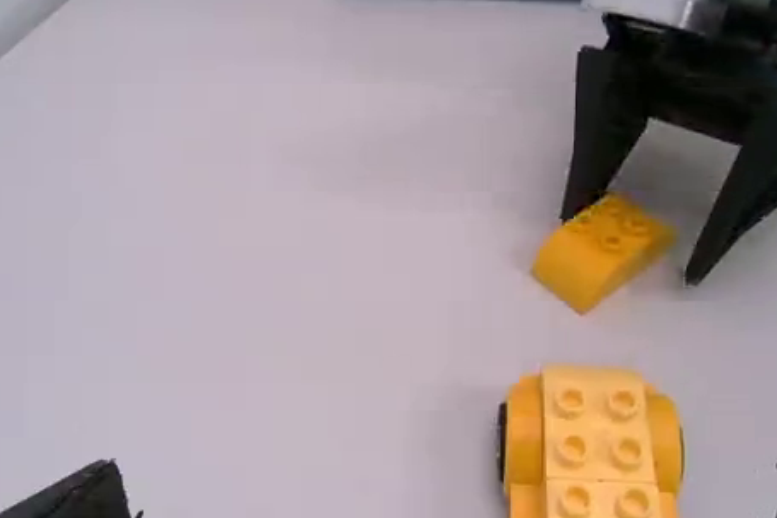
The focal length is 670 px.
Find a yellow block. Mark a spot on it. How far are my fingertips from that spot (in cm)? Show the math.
Where the fingertips would meet: pixel (455, 494), depth ≈ 9.5 cm
Yellow block: pixel (601, 247), depth ≈ 28.0 cm
Ahead = object depth − fingertip depth = 28.0 − 9.5 = 18.5 cm
Right of the fingertips ≈ 6.2 cm
Down from the fingertips ≈ -3.7 cm
Distance = √(ahead² + right² + down²) = √(18.5² + 6.2² + (-3.7)²) = 19.9 cm
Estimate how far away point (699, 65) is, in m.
0.27
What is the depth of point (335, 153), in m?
0.36
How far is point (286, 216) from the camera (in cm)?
32.9
